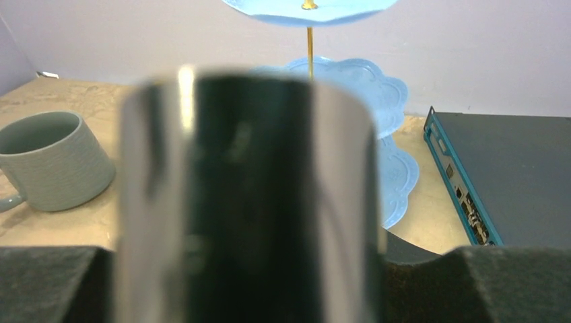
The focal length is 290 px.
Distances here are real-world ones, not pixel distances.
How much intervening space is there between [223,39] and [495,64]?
17.69 inches

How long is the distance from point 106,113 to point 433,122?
1.774 feet

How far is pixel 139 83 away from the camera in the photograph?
2.029 feet

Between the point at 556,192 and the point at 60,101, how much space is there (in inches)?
30.25

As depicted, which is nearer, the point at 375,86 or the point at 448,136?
the point at 375,86

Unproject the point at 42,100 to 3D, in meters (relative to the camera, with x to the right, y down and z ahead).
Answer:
(-0.469, -0.125, 0.545)

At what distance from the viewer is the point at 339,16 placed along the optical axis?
20.0 cm

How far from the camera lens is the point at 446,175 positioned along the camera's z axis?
0.38m

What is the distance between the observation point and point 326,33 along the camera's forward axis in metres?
0.47

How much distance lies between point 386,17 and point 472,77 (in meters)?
0.17

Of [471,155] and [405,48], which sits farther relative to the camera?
[405,48]

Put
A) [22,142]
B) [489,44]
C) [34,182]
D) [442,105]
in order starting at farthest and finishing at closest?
[442,105], [489,44], [22,142], [34,182]

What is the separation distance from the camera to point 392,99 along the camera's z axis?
30.6 centimetres

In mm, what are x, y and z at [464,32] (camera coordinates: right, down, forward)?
(258, -199, 430)

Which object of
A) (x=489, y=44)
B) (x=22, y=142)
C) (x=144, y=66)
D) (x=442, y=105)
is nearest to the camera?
(x=22, y=142)

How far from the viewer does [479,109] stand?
50.0 centimetres

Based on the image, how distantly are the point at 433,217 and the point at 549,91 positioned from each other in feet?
1.06

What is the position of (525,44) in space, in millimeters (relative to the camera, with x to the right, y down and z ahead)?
(344, -178, 423)

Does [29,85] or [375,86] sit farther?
[29,85]

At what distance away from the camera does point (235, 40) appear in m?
0.52

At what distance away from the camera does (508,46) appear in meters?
0.43

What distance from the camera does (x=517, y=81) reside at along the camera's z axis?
457 mm

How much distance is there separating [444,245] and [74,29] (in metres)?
0.74
